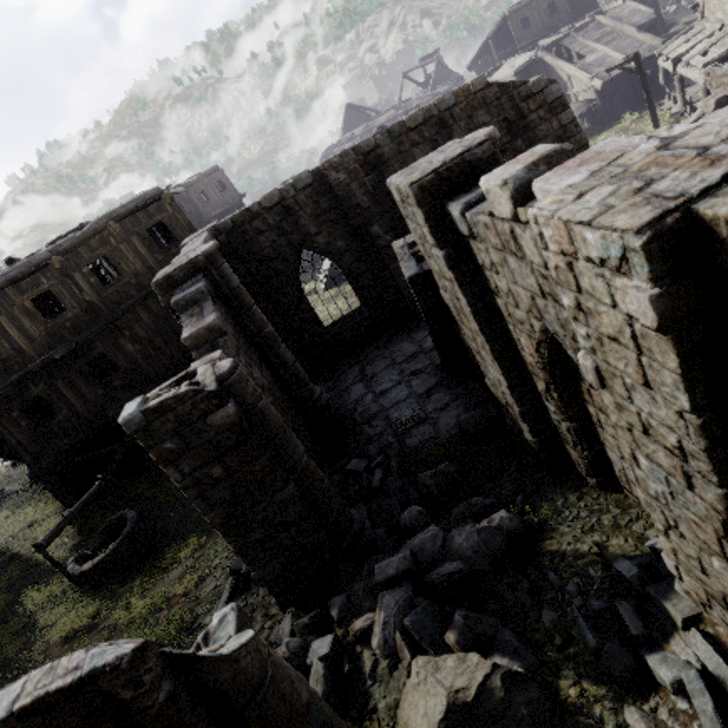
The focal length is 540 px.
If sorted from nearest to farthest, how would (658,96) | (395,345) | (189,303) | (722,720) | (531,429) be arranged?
1. (722,720)
2. (531,429)
3. (189,303)
4. (395,345)
5. (658,96)

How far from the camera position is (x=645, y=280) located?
2.96 m

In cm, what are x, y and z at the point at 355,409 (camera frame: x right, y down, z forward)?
(-20, 123, 1556)

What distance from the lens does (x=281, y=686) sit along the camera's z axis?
422cm

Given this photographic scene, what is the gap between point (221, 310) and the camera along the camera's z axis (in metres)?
12.0

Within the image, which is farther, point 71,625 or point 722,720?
point 71,625

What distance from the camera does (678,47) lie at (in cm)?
2730

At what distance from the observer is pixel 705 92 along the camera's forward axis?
2308 cm

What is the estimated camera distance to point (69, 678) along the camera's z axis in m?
3.20

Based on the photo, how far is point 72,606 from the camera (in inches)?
546

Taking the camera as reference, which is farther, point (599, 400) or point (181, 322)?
point (181, 322)

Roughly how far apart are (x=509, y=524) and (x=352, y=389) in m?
8.96

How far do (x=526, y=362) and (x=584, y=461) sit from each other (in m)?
1.78

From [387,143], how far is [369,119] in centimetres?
5678

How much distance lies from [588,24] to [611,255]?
41.5 metres

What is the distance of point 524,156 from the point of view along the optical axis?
17.2ft

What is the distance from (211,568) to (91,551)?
528 cm

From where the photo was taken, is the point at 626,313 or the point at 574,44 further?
the point at 574,44

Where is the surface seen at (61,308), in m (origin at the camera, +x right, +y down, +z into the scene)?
(-15.78, -3.04, 28.63)

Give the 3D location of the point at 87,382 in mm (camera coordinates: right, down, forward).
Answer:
(-9680, 545, 19456)

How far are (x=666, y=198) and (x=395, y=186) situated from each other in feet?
17.2

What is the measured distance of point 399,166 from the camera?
1681cm

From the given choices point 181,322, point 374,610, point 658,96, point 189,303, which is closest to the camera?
point 374,610
